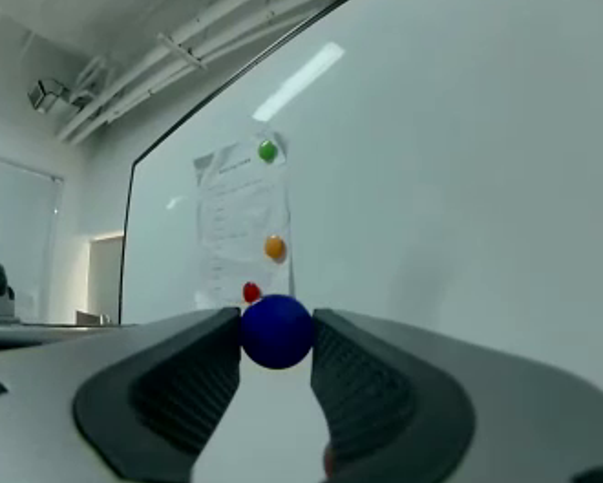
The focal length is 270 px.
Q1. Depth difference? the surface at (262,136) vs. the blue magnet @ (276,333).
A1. 27.9 cm.

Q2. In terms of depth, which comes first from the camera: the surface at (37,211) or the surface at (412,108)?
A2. The surface at (412,108).

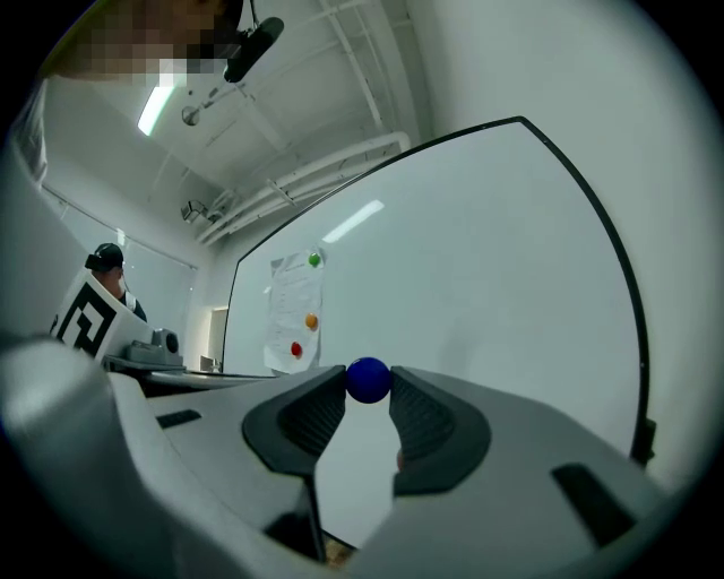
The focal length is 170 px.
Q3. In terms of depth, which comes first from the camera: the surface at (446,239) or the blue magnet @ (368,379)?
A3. The blue magnet @ (368,379).

